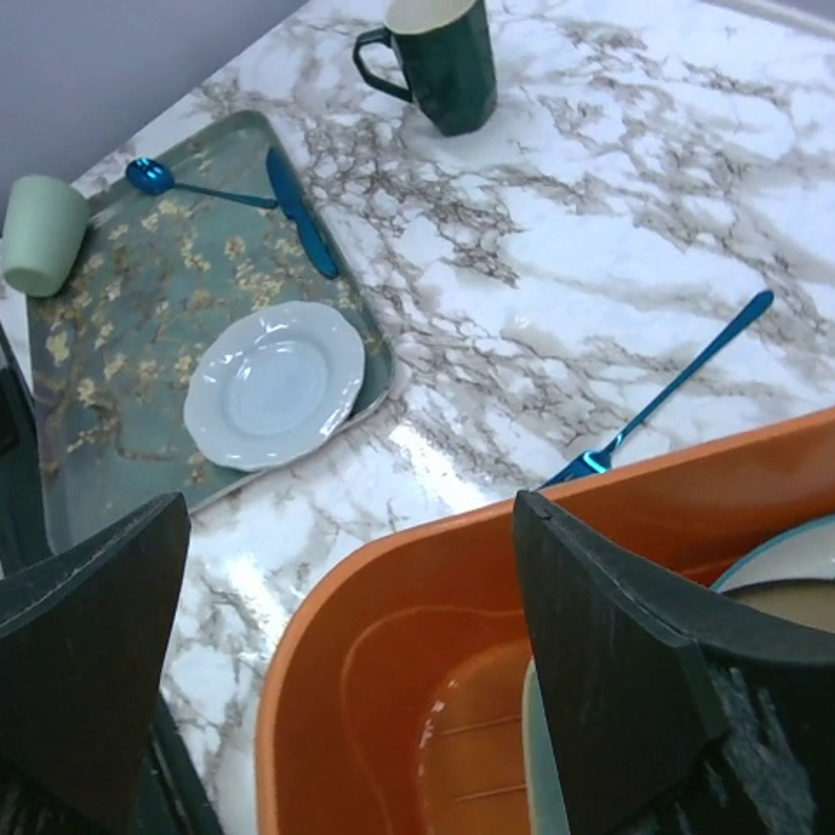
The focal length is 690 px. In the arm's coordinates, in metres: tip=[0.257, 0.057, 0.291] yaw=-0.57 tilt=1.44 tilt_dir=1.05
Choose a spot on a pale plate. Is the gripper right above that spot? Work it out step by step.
Pale plate: pixel (275, 383)
Going straight down, the gripper lands at: (517, 708)
Error right in the image: about -0.159 m
Error up in the image: about 0.247 m
Image right, in the arm's axes = (cos(yaw), sin(yaw)) = (cos(-0.57), sin(-0.57)) = (0.842, -0.540)
Image up, in the arm's axes = (-sin(yaw), cos(yaw)) = (0.540, 0.842)
Move = error right * image right + error up * image up = -0.159 * (0.842, -0.540) + 0.247 * (0.540, 0.842) = (0.000, 0.294) m
New position = tip + move = (0.257, 0.057) + (0.000, 0.294) = (0.257, 0.351) m
Distance to move = sqrt(0.000^2 + 0.294^2) = 0.294 m
Lined up (within 0.02 m)? 0.294 >= 0.02, so no
